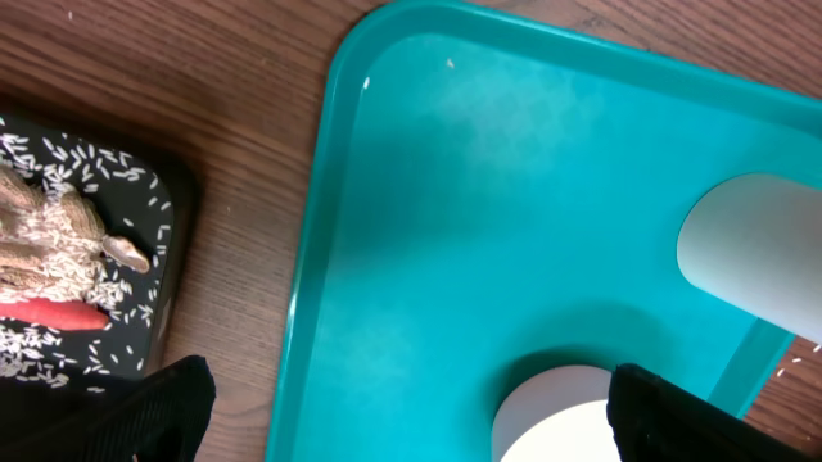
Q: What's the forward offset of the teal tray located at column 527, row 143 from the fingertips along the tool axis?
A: 149 mm
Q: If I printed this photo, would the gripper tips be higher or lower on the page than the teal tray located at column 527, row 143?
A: Lower
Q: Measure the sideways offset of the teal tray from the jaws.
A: 61 mm to the right
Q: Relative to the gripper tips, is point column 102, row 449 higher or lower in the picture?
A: Lower
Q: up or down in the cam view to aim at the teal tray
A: Up
